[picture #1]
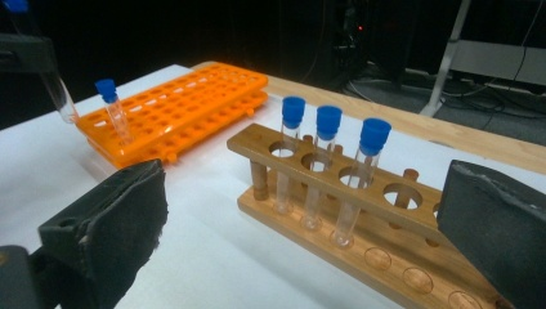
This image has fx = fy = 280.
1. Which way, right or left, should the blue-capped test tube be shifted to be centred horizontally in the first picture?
left
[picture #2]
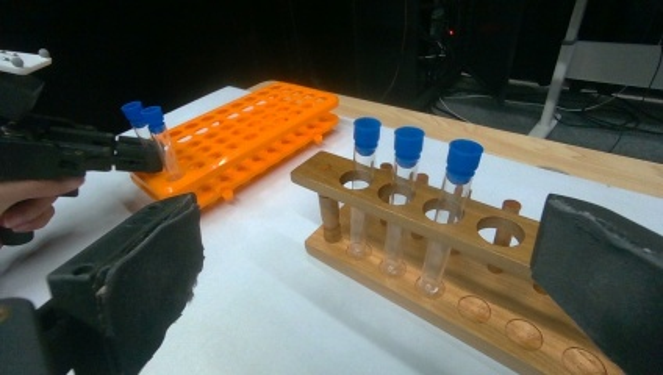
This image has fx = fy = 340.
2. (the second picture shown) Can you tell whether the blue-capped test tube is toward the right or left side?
right
